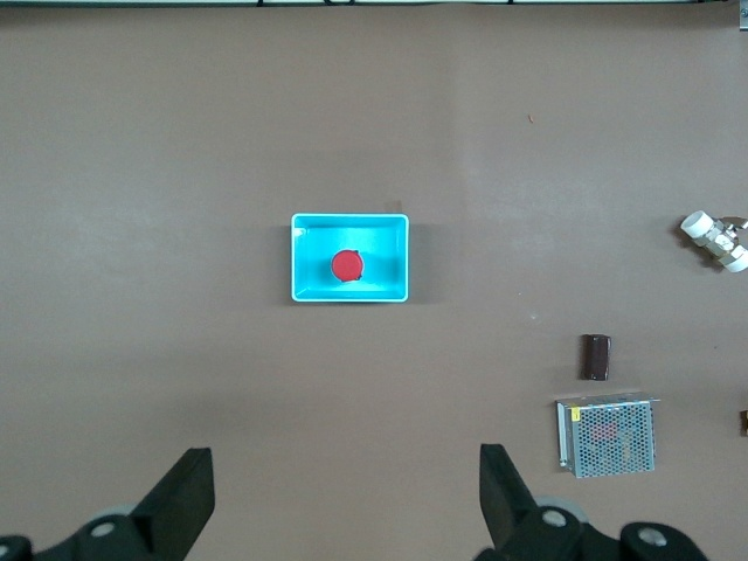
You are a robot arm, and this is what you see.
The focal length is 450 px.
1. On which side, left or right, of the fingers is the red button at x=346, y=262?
Left
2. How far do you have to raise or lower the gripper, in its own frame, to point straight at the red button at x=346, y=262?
Up by 56 mm
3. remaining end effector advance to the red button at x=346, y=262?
393 mm
